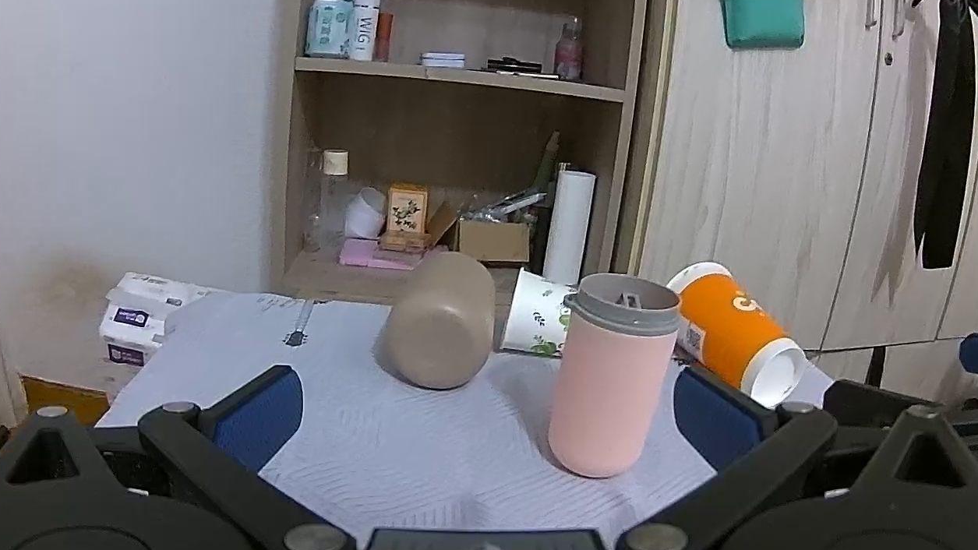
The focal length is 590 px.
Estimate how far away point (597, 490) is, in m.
0.309
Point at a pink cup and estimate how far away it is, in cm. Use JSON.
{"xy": [623, 319], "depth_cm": 28.9}
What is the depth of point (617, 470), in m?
0.319
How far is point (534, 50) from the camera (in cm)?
101.8
